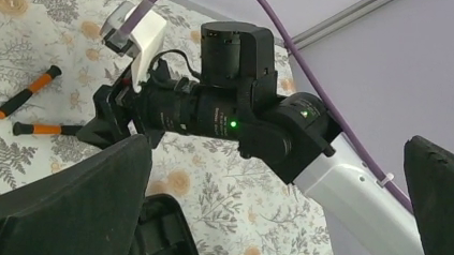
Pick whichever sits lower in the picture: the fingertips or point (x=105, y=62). the fingertips
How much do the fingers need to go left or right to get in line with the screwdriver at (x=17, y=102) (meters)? 0.300 to the left
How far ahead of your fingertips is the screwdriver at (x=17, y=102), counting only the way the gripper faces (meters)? 0.212
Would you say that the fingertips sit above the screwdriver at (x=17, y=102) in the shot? no
